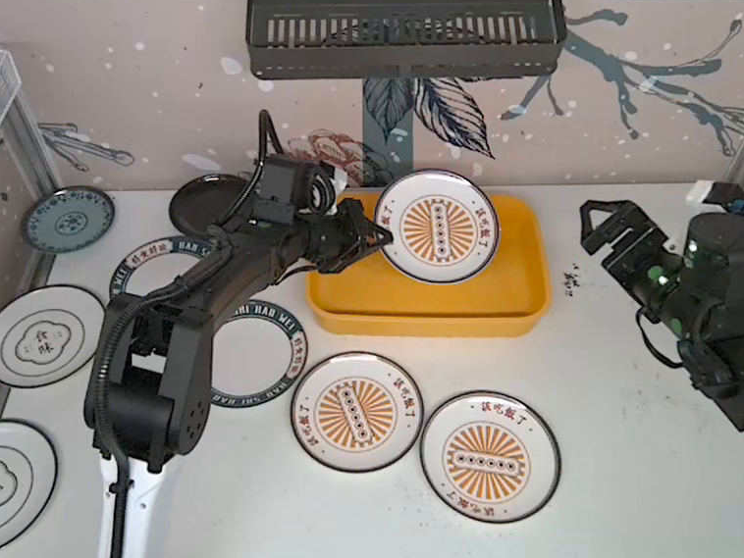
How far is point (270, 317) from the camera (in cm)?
105.4
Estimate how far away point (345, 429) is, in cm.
94.4
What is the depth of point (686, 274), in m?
0.62
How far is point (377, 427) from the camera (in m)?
0.95
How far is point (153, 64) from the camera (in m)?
1.08
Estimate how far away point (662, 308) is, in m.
0.67
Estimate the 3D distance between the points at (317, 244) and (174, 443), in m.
0.36
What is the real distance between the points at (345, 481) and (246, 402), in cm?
17.2
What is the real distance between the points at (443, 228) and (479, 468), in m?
0.33
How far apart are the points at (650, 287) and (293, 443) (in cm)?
48.7
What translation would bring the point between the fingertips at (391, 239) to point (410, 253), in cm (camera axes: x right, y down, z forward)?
2.7, 1.9, -0.1
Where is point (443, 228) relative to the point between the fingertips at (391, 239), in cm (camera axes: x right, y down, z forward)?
7.5, -1.6, 1.6
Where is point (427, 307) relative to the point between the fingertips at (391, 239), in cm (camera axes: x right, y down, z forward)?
5.0, 9.4, -0.9
